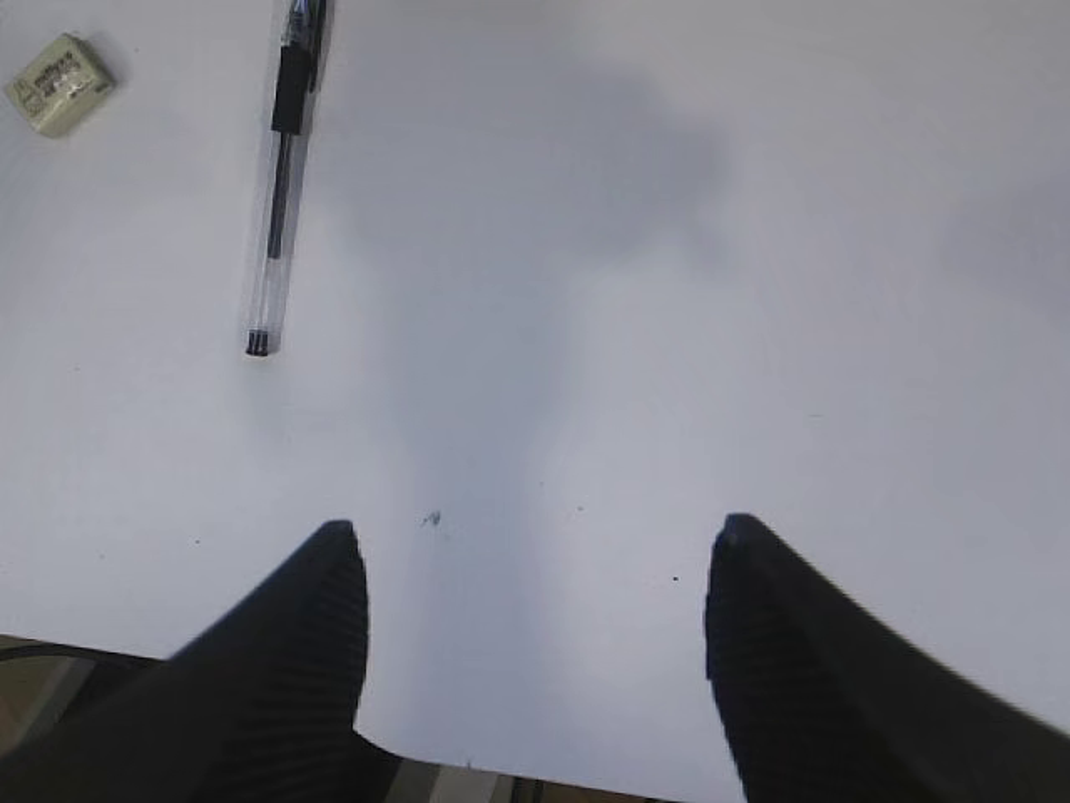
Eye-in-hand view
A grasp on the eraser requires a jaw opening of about 34 mm.
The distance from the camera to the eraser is 299 mm.
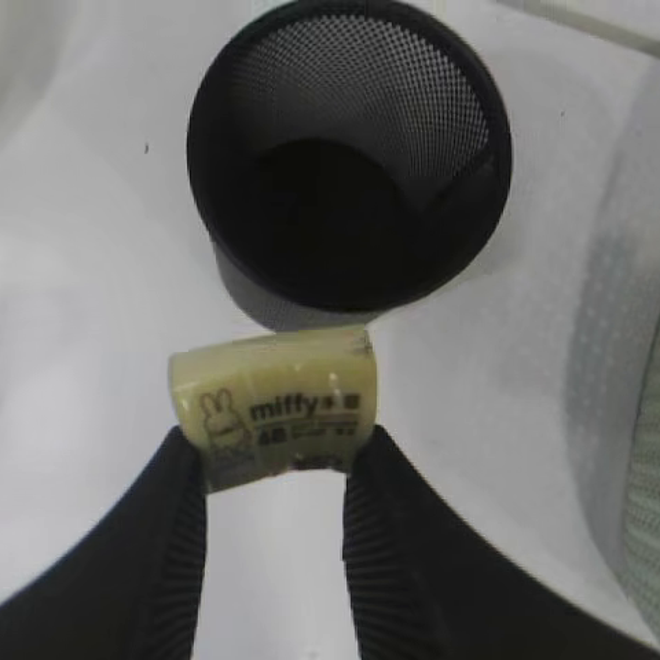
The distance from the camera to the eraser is 103 mm.
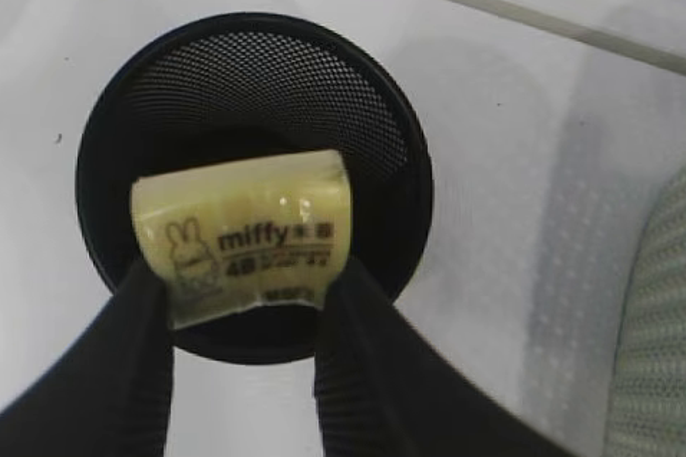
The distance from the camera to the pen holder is 238 mm.
